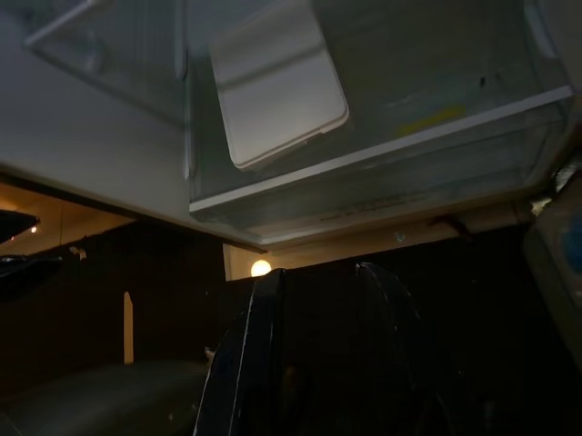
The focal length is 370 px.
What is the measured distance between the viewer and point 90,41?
0.420 m

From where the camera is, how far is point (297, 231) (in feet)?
2.219

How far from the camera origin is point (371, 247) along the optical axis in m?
0.698

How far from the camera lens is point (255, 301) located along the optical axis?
0.085 meters

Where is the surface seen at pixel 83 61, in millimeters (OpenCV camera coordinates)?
(-231, -168, 407)

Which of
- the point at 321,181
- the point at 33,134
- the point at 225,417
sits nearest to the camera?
the point at 225,417

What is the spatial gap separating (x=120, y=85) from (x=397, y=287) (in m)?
0.468

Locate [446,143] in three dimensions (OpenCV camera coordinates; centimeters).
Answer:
(16.8, -7.5, 39.7)

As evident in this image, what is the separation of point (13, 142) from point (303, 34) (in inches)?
12.75

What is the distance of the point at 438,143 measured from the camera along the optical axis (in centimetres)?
39.6

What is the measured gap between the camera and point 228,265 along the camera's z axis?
83.0 centimetres

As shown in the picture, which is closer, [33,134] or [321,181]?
[33,134]

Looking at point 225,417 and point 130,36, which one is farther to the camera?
point 130,36

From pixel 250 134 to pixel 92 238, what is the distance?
30.85 inches

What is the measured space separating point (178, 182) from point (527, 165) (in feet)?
1.552

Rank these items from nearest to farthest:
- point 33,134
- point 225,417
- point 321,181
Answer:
1. point 225,417
2. point 33,134
3. point 321,181

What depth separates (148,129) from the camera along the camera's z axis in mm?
487

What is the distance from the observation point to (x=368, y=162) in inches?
16.80

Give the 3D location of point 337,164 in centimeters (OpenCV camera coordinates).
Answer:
(5.5, -5.7, 43.5)

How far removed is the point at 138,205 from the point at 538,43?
481mm

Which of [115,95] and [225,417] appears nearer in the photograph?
[225,417]

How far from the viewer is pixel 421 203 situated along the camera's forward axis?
580 millimetres

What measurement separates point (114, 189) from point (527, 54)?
0.495 meters
